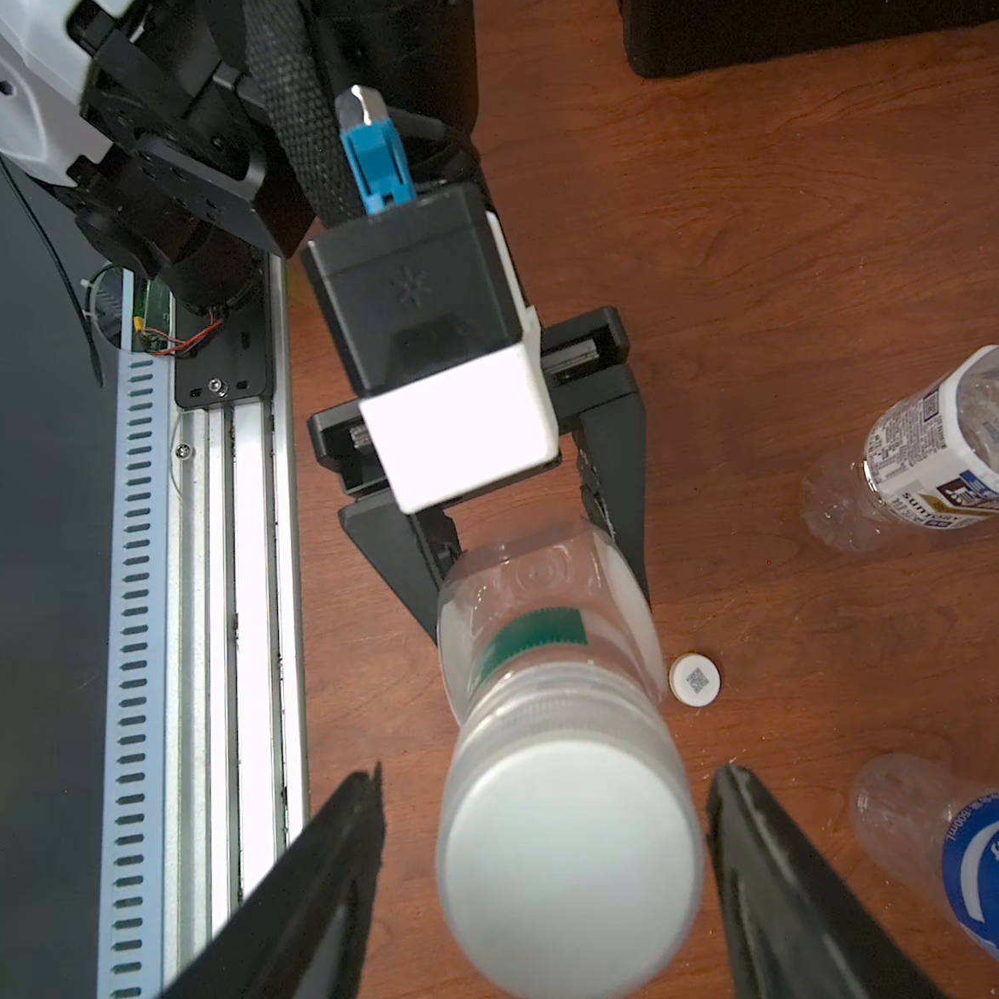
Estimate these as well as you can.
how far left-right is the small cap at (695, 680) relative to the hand Right by 9.0 cm.
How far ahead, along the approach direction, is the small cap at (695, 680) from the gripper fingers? 21.3 cm.
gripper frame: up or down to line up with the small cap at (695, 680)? Down.
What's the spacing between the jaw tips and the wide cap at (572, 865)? 1.6 cm.
